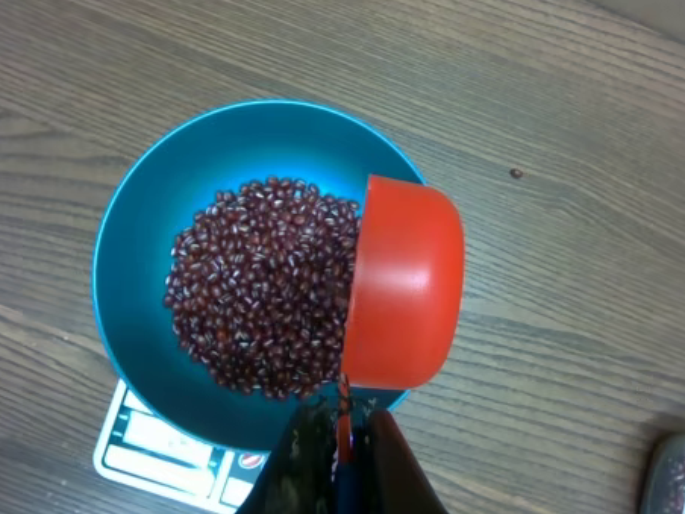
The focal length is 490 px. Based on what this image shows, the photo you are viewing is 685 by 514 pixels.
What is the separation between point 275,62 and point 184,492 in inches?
11.37

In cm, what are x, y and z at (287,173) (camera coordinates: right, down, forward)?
(-3.2, -5.0, 29.3)

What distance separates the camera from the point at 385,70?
357 mm

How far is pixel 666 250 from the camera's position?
35.5 cm

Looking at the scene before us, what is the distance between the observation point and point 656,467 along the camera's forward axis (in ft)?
1.046

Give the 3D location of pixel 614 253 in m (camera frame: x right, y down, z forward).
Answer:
(0.199, -0.002, 0.351)

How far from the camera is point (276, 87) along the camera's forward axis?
34.9 cm

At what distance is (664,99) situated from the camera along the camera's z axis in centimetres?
37.1

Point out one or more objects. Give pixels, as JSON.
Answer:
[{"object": "red scoop", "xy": [403, 293]}]

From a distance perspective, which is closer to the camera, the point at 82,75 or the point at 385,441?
the point at 385,441

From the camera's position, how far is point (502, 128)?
35.8cm

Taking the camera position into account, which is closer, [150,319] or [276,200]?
[150,319]

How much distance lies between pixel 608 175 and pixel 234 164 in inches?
10.72

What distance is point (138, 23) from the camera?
1.143ft

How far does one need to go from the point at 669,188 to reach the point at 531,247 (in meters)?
0.122

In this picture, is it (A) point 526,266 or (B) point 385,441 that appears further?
(A) point 526,266

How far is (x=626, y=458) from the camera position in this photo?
33.2cm

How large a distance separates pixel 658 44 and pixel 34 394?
0.515 meters
